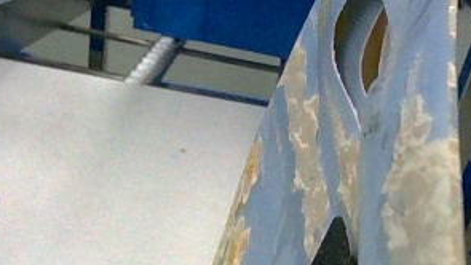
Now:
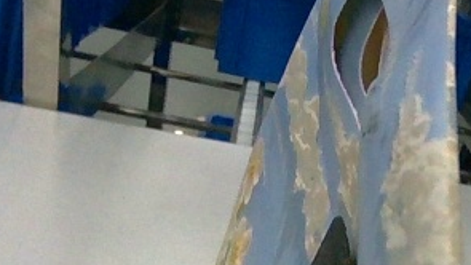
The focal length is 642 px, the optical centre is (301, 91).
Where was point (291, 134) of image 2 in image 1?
moved
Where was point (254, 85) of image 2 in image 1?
[166, 40]
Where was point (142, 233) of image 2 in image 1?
out of view
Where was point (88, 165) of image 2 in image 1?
out of view
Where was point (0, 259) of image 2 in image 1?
out of view
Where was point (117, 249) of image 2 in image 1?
out of view
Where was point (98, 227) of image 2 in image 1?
out of view
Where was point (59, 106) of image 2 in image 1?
out of view
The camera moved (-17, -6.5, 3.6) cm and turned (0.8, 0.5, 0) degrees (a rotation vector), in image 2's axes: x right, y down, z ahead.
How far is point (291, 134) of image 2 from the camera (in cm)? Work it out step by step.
In image 1: it moved, so can't triangulate
Depth by eye ≈ 14.0 cm
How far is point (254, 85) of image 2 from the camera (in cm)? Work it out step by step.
In image 1: (166, 40)
Lens distortion: small
Corrected for the turn = (166, 40) rotated by (-0.8, -0.5, 0) degrees = (160, 49)
Disparity in x = 160 − 254 = -94 px
Pixels from centre = 160 − 301 = -141 px
Depth = (focal length × move right − pixels from centre × move ahead) ÷ disparity = (642 × (-17) − (-141) × 3.6) ÷ (-94) = (-10914 − (-507.6)) ÷ (-94) = -10406.4 ÷ (-94) = 110.7 cm
